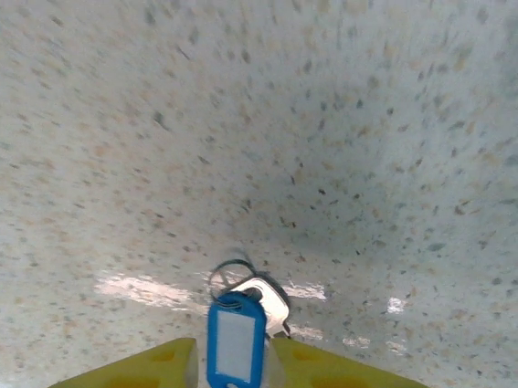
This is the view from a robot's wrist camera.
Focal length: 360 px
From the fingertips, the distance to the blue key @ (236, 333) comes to 4.2 cm.
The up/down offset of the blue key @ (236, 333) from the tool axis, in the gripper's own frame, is 2.5 cm down.
